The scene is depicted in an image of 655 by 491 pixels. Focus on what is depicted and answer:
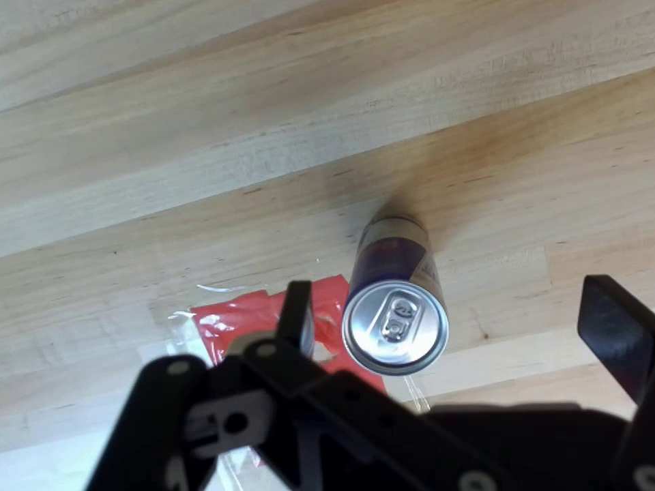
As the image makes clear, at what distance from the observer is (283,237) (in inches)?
14.72

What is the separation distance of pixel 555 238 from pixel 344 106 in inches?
6.91

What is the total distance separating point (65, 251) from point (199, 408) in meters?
0.348

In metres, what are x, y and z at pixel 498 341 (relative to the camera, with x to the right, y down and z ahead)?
(0.131, 0.074, 0.376)

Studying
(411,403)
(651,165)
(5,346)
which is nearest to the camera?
(651,165)

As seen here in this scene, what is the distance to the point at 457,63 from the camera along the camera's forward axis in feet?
1.059

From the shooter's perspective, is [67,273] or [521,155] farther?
[67,273]

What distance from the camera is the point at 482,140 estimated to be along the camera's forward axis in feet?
1.098

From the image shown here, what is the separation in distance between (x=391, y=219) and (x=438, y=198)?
42 millimetres

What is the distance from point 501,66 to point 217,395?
0.966 ft

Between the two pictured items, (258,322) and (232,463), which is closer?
(258,322)

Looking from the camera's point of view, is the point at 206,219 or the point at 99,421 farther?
the point at 99,421

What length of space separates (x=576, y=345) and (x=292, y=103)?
0.276m

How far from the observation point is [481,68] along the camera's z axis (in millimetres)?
322

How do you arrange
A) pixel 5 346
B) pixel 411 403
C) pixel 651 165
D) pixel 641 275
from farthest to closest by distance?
pixel 5 346 > pixel 411 403 > pixel 641 275 > pixel 651 165

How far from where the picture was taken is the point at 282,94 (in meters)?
0.343

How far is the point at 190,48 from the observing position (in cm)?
34.3

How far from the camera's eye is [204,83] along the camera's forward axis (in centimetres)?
34.8

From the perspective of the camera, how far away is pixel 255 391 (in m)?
0.107

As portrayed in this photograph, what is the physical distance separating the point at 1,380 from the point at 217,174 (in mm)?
273

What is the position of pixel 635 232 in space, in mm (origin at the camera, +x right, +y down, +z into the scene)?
(216, -9, 339)

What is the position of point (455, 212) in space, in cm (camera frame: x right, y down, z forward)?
(9.2, -2.4, 35.2)

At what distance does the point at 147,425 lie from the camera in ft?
0.298
